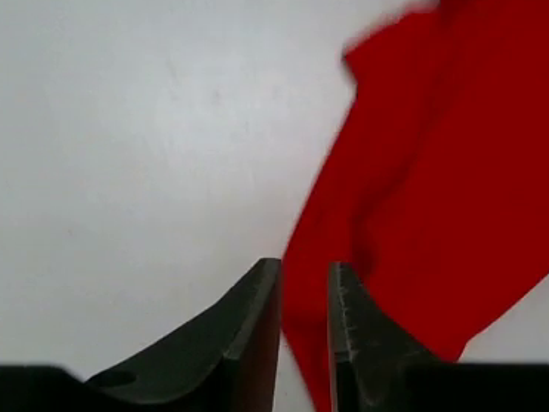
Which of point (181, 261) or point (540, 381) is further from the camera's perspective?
point (181, 261)

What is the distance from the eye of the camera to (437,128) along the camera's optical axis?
0.334m

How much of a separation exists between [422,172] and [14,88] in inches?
9.37

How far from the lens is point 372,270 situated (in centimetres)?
32.8

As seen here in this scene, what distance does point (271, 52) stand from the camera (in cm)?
34.9

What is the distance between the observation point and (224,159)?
34.5 centimetres

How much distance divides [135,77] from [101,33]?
32 millimetres

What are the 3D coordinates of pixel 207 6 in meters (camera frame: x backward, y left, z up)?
(-0.349, 0.039, 0.118)

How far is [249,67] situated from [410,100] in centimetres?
9.8

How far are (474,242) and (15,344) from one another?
10.43 inches

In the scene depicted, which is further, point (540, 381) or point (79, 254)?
point (79, 254)

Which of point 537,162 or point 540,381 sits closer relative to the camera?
point 540,381

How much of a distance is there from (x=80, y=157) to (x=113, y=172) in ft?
0.066

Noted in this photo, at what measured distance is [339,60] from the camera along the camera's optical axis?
1.151 ft

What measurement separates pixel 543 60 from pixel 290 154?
0.524 feet

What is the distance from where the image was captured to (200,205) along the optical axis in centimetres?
34.3

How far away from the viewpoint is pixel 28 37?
343 millimetres

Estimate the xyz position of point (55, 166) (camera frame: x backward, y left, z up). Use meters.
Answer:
(-0.340, 0.124, 0.022)

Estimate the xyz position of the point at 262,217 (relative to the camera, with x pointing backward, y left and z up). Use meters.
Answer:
(-0.345, 0.006, -0.007)

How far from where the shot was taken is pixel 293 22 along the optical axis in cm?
35.1

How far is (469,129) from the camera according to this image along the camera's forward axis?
0.331m
